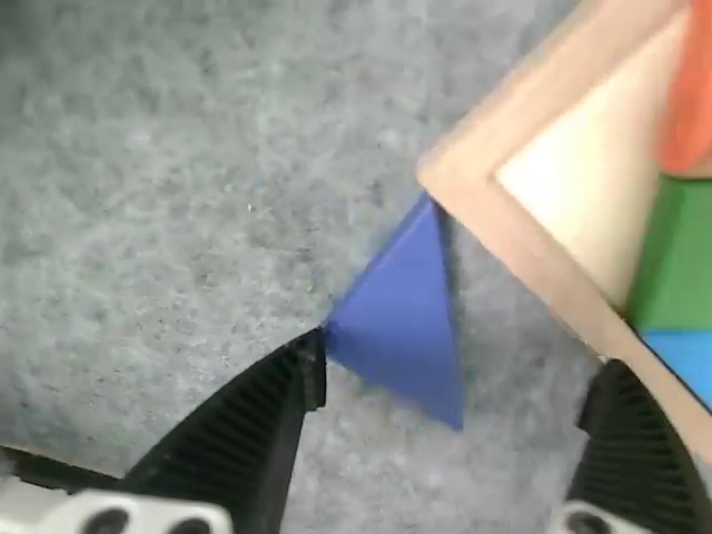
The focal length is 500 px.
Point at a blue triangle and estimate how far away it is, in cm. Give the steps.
Pixel: (407, 318)
Edge pixels: (327, 324), (452, 310)
Span in pixels = √((452 - 327)² + (324 - 310)²) = 126 px
Real span ≈ 3.1 cm
Depth = focal length · real span / span in pixels = 500 · 3.1 / 126 = 12.3 cm
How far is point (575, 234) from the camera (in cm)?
11.4
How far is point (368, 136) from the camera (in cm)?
10.8
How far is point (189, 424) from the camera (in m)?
0.09
